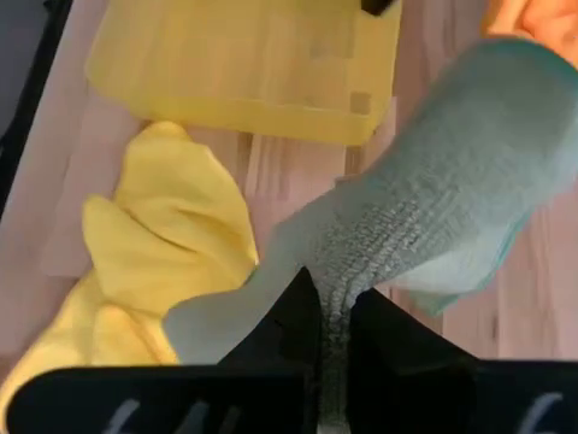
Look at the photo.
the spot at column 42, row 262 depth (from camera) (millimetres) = 352
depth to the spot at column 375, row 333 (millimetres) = 68
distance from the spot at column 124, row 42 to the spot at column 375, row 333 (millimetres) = 396
